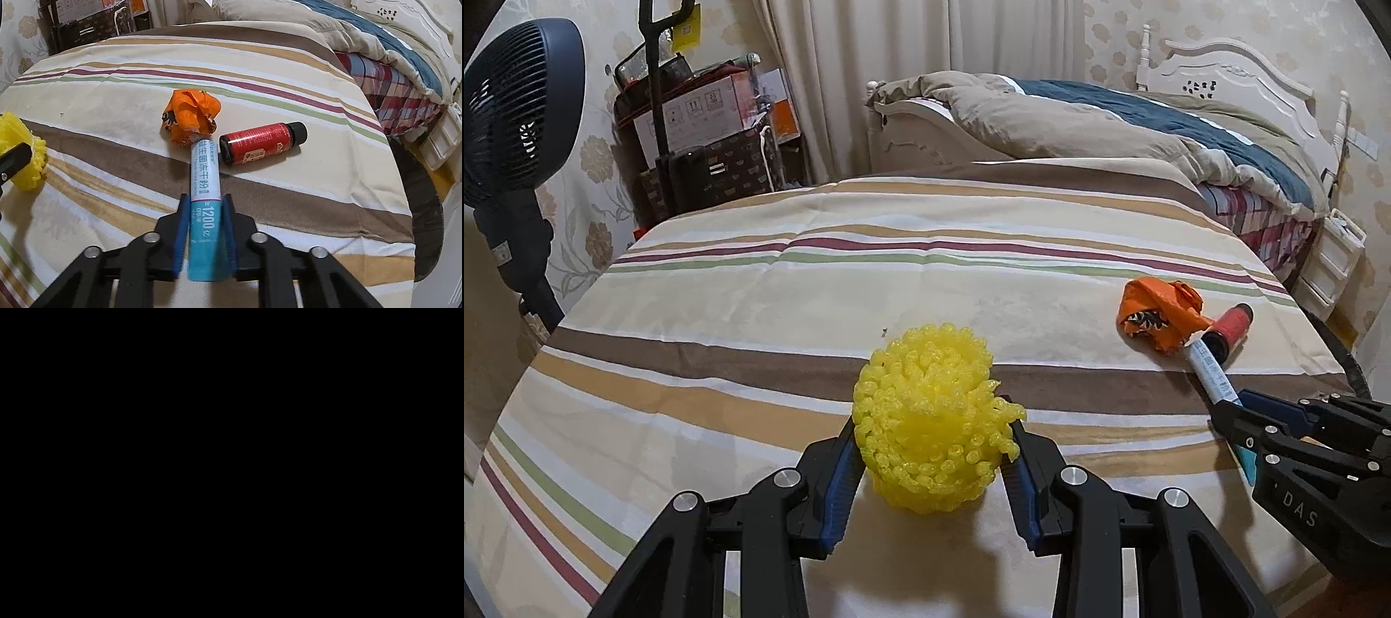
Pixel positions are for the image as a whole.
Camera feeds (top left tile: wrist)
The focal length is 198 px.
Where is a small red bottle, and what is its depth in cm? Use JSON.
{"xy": [257, 144], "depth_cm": 13.4}
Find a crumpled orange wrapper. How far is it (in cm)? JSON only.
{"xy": [192, 116], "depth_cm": 13.1}
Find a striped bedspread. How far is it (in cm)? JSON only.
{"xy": [110, 80], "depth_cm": 23.5}
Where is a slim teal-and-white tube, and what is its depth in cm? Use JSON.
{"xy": [205, 188], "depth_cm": 12.1}
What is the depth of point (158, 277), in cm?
6.4
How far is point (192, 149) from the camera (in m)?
0.14
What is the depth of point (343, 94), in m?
0.21
